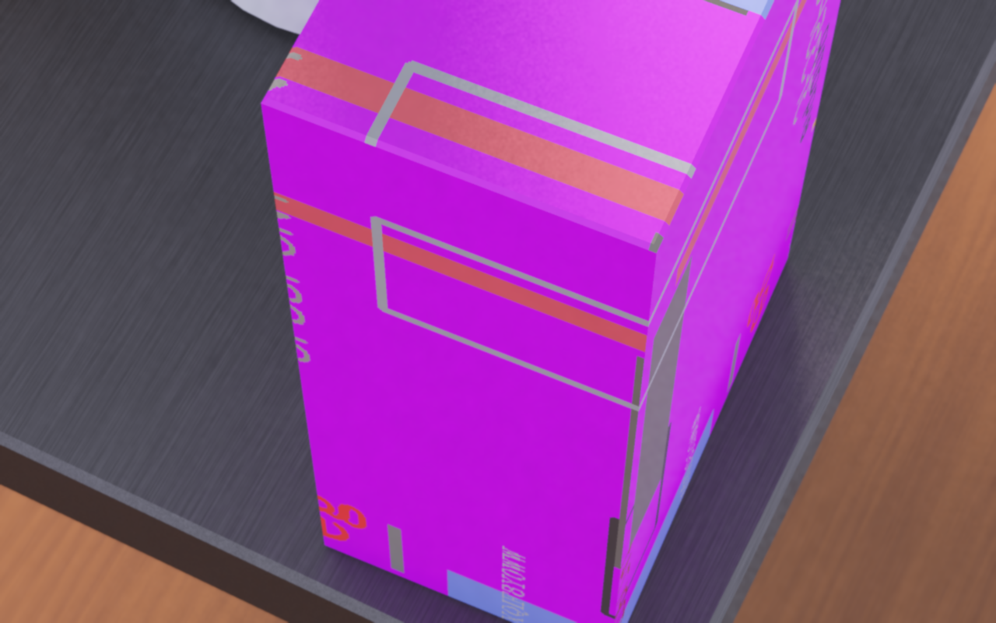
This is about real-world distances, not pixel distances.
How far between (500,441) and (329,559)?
0.306 feet

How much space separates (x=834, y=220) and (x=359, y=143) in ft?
0.697

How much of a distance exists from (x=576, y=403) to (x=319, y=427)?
0.073 metres

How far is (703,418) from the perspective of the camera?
0.537 m

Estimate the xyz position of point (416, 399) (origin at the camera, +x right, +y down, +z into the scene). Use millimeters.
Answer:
(-14, 15, 467)

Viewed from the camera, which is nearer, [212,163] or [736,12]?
[736,12]

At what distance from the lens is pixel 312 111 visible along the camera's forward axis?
1.301 ft

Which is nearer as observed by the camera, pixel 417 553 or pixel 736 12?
pixel 736 12

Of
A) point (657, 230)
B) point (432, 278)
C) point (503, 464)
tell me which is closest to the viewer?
point (657, 230)

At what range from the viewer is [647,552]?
52.8cm

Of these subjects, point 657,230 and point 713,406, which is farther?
point 713,406

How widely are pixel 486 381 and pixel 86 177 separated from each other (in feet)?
0.568

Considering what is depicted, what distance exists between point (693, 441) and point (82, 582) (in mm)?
1029

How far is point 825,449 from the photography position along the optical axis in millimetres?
1558

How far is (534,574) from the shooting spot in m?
0.514

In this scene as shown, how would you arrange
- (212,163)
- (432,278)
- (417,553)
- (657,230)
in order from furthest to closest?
1. (212,163)
2. (417,553)
3. (432,278)
4. (657,230)

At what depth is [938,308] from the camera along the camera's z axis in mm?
1600

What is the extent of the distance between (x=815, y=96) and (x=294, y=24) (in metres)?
0.140

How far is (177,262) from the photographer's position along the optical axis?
581mm

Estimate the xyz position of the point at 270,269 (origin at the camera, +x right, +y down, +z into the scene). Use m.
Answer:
(-0.049, -0.009, 0.580)

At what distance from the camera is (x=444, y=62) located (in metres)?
0.400

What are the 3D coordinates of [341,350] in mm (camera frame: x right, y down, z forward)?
(-27, 7, 462)

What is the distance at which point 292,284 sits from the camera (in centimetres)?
44.8
